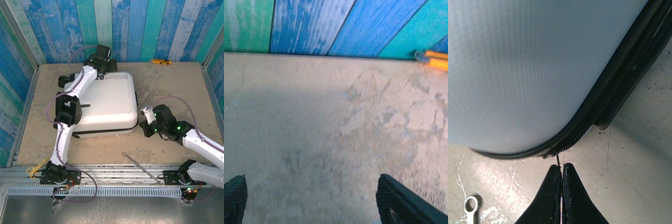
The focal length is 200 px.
the orange knife @ [445, 62] left-right offset (centimetres; use signs: + is left): -24
